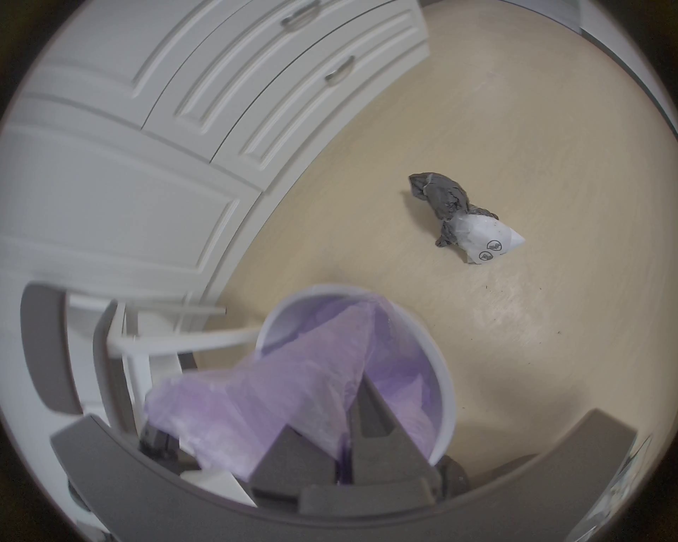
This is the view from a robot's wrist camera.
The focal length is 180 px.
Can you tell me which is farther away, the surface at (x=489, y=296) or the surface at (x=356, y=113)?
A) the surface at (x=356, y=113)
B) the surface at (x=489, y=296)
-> A
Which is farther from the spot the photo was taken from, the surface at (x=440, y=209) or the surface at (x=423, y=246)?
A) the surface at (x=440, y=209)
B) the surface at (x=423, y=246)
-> B
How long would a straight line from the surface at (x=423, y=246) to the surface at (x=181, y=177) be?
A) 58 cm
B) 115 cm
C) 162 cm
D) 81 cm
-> A
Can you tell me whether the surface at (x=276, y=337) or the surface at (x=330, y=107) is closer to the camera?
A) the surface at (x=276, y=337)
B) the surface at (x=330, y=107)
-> A
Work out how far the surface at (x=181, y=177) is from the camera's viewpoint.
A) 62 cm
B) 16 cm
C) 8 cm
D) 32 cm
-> D
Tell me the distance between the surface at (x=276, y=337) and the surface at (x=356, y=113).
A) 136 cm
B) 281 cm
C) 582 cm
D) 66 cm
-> D
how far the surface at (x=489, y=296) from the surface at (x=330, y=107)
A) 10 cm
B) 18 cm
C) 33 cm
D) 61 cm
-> D
